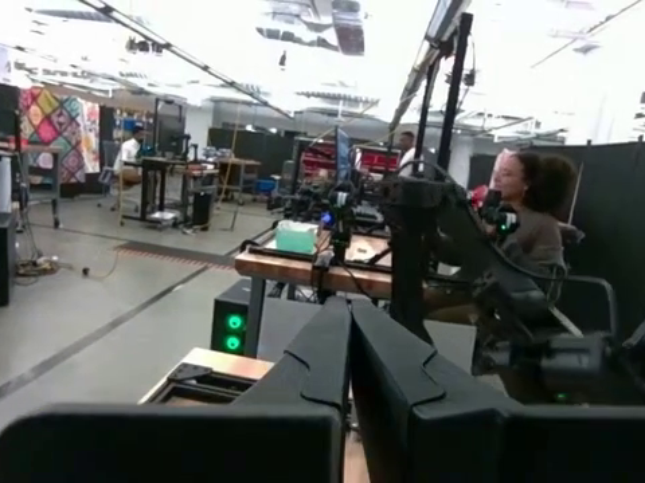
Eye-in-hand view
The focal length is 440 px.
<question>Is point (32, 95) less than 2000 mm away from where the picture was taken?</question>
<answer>No</answer>
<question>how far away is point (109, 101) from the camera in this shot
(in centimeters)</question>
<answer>576 cm</answer>
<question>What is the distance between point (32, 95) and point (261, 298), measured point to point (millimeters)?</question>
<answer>5350 mm</answer>
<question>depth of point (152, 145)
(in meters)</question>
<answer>5.74 m</answer>
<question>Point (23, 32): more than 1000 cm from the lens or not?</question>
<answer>No</answer>
